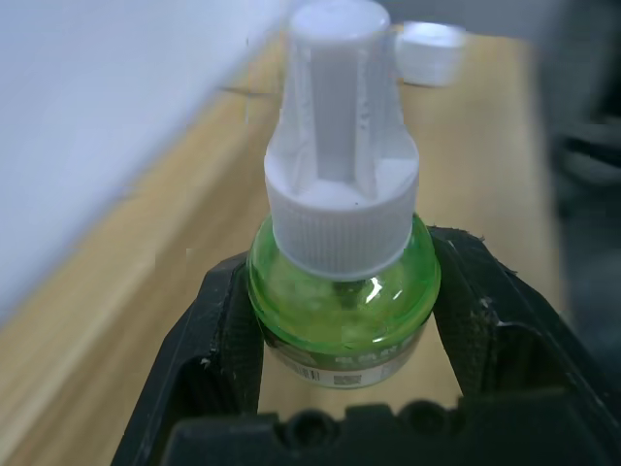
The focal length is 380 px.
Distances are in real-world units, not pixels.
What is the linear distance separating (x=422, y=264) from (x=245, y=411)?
44mm

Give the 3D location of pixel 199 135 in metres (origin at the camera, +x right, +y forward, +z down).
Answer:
(-0.104, 0.361, -0.093)

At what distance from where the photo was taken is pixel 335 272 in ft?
0.218

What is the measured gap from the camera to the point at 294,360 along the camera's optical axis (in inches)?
3.06

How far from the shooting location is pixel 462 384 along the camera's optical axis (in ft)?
0.246

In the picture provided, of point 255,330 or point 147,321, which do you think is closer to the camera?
point 255,330

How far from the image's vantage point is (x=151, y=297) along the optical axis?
0.242 m

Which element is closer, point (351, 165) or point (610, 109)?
point (351, 165)

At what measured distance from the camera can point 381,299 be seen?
0.071 meters

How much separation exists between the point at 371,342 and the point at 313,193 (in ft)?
0.098

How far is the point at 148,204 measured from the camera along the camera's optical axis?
0.298 meters

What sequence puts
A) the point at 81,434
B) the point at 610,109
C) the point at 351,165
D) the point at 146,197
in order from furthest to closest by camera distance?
1. the point at 610,109
2. the point at 146,197
3. the point at 81,434
4. the point at 351,165

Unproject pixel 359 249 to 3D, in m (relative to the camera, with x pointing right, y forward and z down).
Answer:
(0.008, 0.063, 0.003)

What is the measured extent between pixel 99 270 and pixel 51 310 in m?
0.036

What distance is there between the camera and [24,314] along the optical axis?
0.759 feet

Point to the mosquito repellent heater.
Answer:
(432, 50)

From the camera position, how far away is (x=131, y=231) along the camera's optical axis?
0.911 feet

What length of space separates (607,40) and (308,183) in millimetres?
1048
